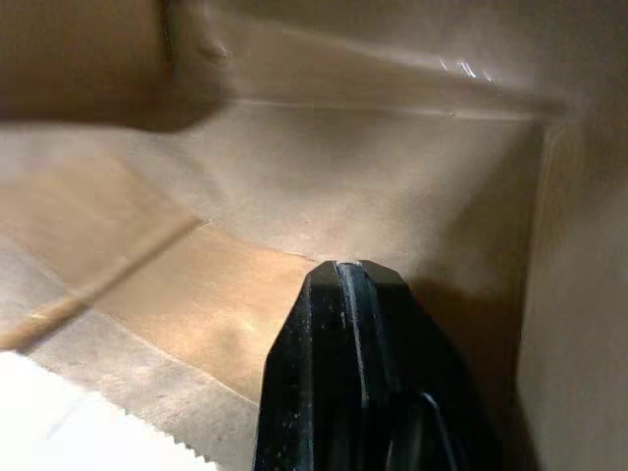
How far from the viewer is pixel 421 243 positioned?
108mm

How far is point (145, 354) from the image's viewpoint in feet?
0.33

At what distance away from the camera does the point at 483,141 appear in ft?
0.40

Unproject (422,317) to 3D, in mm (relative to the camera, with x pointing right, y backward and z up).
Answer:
(20, -70, -14)

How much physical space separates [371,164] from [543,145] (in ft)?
0.17

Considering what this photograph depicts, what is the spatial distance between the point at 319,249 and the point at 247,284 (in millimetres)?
23

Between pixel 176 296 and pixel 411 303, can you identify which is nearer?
pixel 411 303

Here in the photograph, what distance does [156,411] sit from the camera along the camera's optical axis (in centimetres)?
8.9

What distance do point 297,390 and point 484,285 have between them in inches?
2.27

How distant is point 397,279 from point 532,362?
0.103 feet

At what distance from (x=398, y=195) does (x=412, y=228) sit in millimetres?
13

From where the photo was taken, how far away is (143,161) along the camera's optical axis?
151 millimetres

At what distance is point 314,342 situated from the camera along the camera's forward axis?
65mm

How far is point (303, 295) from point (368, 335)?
15 mm

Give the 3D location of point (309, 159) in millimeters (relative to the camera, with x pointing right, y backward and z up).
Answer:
(-1, -139, 28)

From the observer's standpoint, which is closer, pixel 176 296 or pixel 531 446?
pixel 531 446

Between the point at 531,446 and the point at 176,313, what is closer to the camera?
the point at 531,446

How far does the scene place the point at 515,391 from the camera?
7.5 centimetres

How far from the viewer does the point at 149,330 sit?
0.339 feet

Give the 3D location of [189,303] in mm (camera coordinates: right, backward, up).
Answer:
(-34, -108, -18)

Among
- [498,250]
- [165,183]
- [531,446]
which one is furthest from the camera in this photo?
[165,183]

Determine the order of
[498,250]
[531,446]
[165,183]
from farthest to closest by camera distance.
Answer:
[165,183]
[498,250]
[531,446]

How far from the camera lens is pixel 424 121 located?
132 mm
